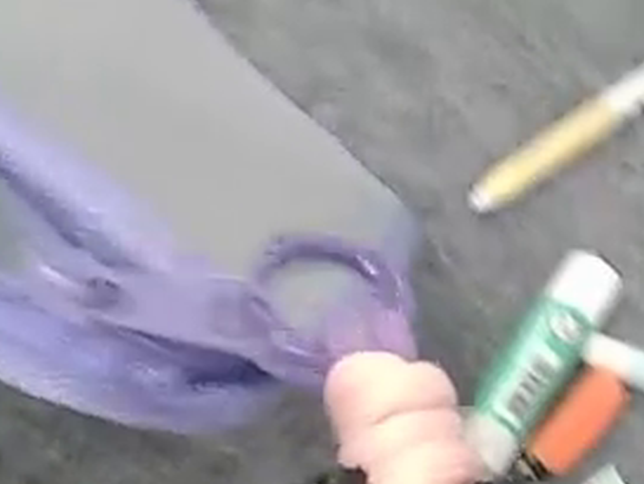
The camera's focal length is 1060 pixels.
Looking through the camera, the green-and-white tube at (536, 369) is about 31.6cm away.
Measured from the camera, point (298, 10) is 37.5cm away.
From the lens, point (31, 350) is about 17.3cm away.
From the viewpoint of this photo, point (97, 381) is 17.4cm away.
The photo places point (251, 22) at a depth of 36.9cm.
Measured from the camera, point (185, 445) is 30.7cm away.
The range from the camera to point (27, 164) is 18.1cm.
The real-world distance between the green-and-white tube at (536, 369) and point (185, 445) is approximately 10.5cm.
